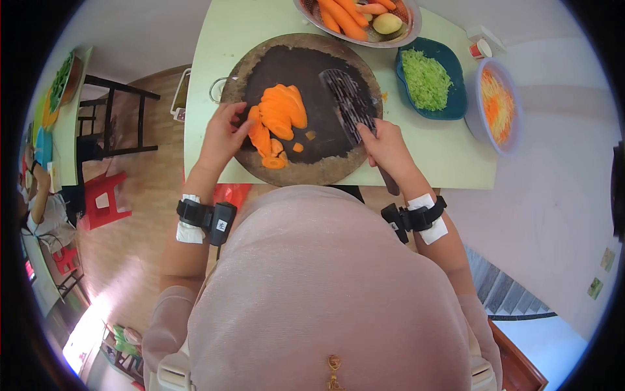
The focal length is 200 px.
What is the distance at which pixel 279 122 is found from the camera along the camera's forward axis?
0.36 metres

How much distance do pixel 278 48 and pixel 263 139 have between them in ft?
0.67

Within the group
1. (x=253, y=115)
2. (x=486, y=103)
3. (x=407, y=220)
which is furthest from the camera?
(x=486, y=103)

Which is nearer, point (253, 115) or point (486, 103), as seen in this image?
point (253, 115)

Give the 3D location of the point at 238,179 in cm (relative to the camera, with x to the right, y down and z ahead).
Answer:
(-19.6, -2.7, 43.3)

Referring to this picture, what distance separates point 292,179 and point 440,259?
309 millimetres

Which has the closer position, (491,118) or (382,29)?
(382,29)

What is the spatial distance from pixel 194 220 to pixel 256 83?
283 millimetres

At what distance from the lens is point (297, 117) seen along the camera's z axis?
14.28 inches

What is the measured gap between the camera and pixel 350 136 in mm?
391

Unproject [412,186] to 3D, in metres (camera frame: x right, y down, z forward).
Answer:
(0.134, -0.007, 0.283)

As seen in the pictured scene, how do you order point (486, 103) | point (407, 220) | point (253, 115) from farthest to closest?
point (486, 103) → point (253, 115) → point (407, 220)

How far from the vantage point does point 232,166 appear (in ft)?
1.38

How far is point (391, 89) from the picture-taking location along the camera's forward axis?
1.406 feet

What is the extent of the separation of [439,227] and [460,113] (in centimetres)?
36.5

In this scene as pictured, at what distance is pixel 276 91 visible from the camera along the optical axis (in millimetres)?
341

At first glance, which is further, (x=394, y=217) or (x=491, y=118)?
(x=491, y=118)

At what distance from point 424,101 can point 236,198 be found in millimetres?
939

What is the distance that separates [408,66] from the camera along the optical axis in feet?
1.29

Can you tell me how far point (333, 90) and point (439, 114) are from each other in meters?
0.32

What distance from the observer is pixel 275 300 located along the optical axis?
0.13m

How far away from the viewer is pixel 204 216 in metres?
0.27

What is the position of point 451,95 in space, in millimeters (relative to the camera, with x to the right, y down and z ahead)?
(353, -264, 421)
